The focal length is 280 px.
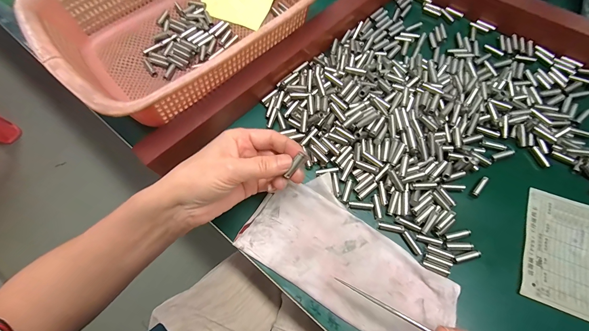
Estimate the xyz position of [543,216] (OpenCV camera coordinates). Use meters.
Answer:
(0.248, 0.051, 0.280)

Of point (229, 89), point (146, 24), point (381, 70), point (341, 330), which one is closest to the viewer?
point (341, 330)

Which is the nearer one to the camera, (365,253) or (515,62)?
(365,253)

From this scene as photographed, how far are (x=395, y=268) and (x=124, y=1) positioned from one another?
449 mm

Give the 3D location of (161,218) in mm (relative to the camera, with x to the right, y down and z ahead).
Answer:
(-107, 43, 226)

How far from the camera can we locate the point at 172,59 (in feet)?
1.16

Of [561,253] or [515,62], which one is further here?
[515,62]

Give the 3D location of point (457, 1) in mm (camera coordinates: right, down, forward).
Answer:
(218, -221, 377)

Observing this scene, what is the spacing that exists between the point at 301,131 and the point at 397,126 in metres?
0.10

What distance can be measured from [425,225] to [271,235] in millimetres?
150

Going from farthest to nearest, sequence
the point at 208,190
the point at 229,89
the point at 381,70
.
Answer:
the point at 381,70, the point at 229,89, the point at 208,190

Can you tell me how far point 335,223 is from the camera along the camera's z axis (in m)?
0.28

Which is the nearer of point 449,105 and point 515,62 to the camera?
point 449,105

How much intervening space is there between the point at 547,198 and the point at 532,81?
14.5cm

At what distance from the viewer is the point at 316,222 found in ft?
0.93

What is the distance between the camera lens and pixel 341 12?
1.136 ft

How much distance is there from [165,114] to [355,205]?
0.710 ft

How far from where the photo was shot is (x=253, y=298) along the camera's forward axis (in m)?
0.42

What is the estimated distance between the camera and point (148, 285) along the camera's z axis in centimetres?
47.5

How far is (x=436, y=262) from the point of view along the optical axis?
0.861 feet

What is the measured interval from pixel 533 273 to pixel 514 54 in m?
0.26

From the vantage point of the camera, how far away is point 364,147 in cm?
30.1

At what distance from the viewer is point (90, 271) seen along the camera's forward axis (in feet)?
0.78
